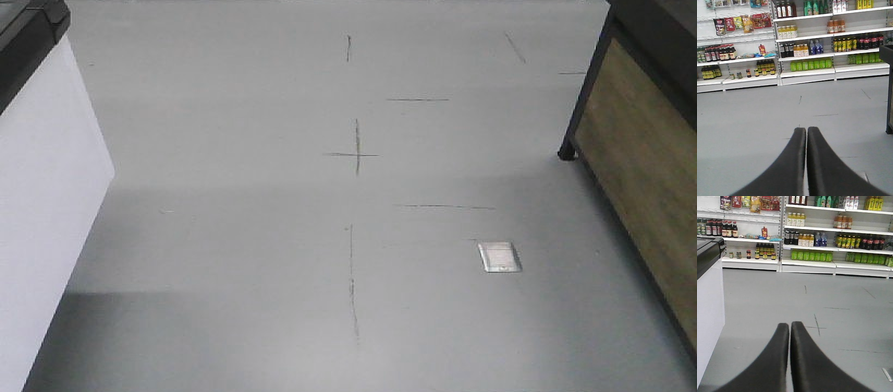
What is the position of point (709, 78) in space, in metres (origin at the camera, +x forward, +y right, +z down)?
(3.568, -1.465, -0.328)

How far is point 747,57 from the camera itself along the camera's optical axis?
329.6cm

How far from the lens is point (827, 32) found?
3.296 meters

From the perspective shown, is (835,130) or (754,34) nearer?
(835,130)

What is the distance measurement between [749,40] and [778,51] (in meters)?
0.523

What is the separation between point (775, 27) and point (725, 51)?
0.889m

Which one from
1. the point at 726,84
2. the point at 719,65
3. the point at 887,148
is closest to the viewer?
the point at 887,148

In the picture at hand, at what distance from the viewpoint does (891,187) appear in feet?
3.983

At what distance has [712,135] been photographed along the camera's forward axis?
6.800 ft

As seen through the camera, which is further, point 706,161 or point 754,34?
point 754,34

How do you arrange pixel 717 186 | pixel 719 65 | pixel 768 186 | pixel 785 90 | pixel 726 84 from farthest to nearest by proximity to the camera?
pixel 719 65, pixel 726 84, pixel 785 90, pixel 717 186, pixel 768 186

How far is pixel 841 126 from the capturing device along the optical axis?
6.294 ft

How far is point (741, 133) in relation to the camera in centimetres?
202.7

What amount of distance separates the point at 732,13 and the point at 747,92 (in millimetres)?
1323

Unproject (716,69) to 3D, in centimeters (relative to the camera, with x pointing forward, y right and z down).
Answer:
(359.9, -135.6, -50.3)

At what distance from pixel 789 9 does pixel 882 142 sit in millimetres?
2265

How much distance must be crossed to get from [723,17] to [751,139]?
2333mm

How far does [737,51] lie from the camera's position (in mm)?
3560

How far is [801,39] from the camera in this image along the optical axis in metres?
3.133

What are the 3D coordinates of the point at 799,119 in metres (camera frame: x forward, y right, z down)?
(2.136, 0.049, 0.231)

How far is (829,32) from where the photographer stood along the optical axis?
10.342 feet

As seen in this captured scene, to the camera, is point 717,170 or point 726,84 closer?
point 717,170

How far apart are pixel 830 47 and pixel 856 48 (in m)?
0.433
